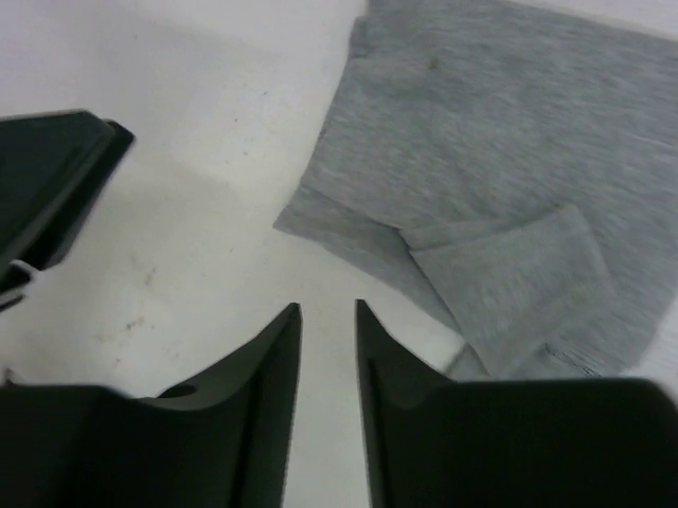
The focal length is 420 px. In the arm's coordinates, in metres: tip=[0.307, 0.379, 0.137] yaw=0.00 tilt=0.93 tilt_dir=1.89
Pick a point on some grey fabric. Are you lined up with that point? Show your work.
Grey fabric: pixel (481, 111)
Where the gripper would land if lowered straight down: (396, 289)
Gap right in the image ~ 0.048 m
Gap up in the image ~ 0.090 m
Image right, in the arm's axes = (cos(yaw), sin(yaw)) = (cos(0.00), sin(0.00)) = (1.000, 0.000)
Image up, in the arm's axes = (-sin(yaw), cos(yaw)) = (0.000, 1.000)
Move = gap right * image right + gap up * image up = 0.048 * (1.000, 0.000) + 0.090 * (0.000, 1.000) = (0.048, 0.090) m
Target = tip + move = (0.307, 0.379) + (0.048, 0.090) = (0.355, 0.469) m
Distance to move = sqrt(0.048**2 + 0.090**2) = 0.102 m
Lined up (within 0.02 m)? 0.102 >= 0.02, so no
